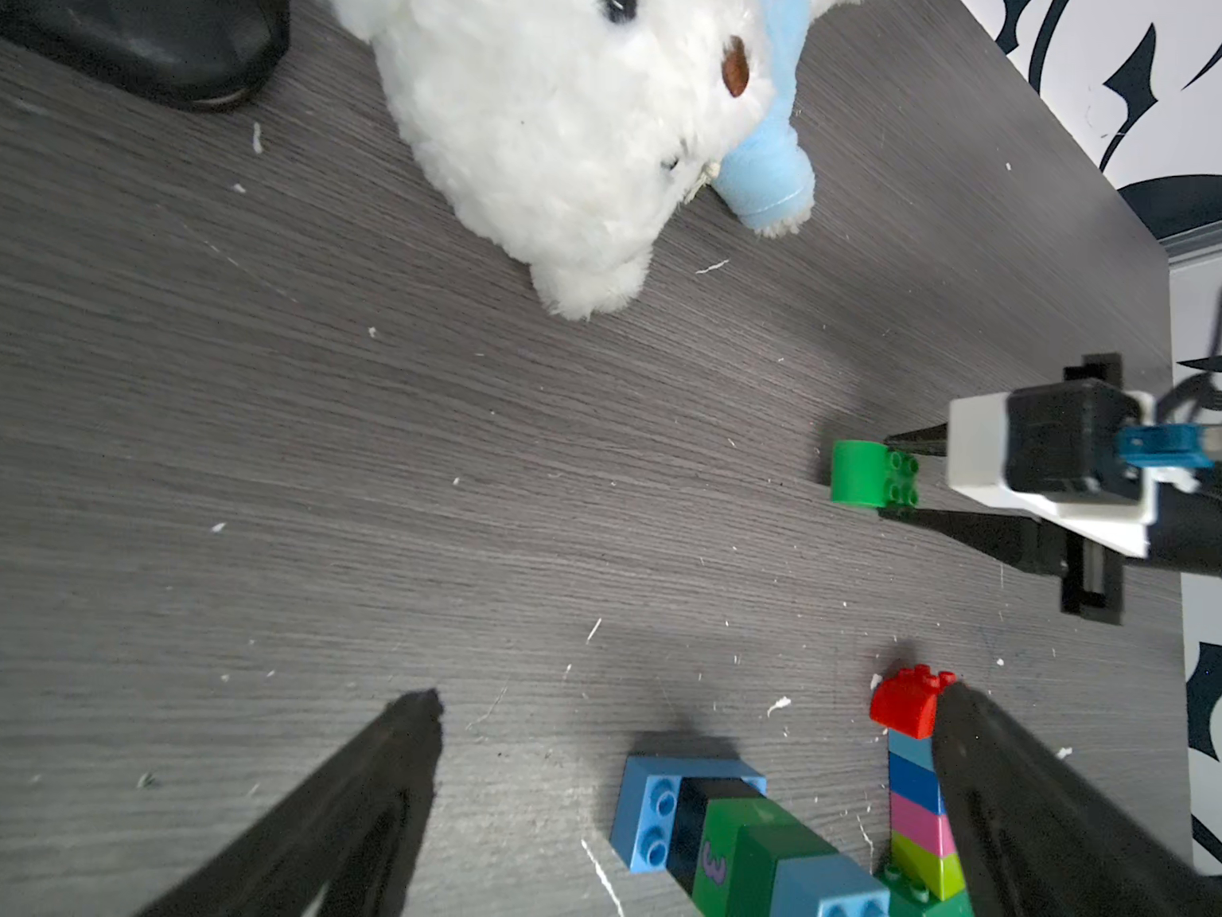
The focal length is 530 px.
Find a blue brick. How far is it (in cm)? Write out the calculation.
Position in the image: (819, 885)
Endpoints: (774, 885), (884, 885)
Size in the image = 884 − 774 = 110 px
Actual size ≈ 3.5 cm
Distance = focal length × actual size / size in the image = 530 × 3.5 / 110 = 16.9 cm
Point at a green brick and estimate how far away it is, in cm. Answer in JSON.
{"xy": [771, 842], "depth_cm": 18.1}
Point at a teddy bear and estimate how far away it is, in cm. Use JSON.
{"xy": [590, 89], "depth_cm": 14.7}
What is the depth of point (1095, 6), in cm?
48.5
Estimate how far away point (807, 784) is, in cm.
27.5
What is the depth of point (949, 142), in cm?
42.1
